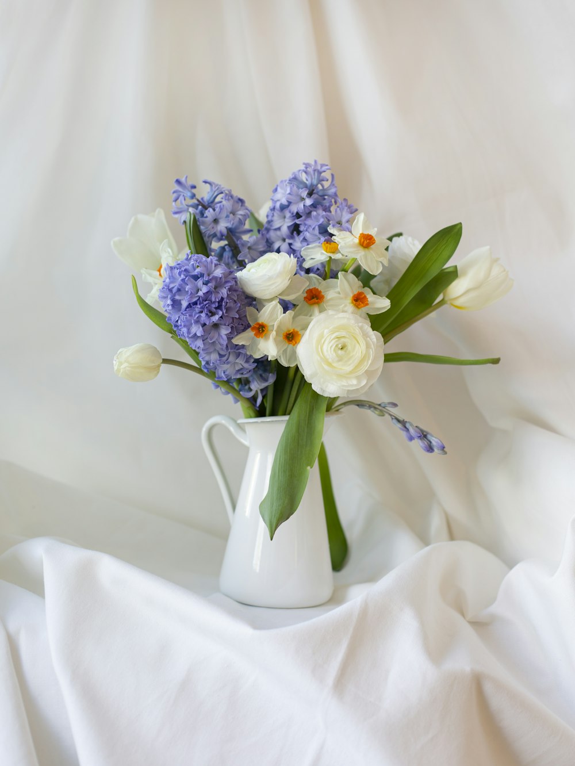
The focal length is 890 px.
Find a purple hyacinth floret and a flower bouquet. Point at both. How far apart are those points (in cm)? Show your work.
Purple hyacinth floret: at (210, 316), depth ≈ 81.5 cm
Flower bouquet: at (295, 311), depth ≈ 86.7 cm
Gap across the image ≈ 8.0 cm
Depth gap = 86.7 − 81.5 = 5.2 cm
Straight-line distance = √(gap across the image² + depth gap²) = √(8.0² + 5.2²) = 9.5 cm
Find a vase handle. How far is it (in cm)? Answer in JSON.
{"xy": [216, 456], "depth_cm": 100.5}
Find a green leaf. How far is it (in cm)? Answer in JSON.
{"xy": [293, 459], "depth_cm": 82.8}
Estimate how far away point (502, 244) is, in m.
1.03
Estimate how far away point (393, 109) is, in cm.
104.6
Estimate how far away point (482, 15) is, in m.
1.02
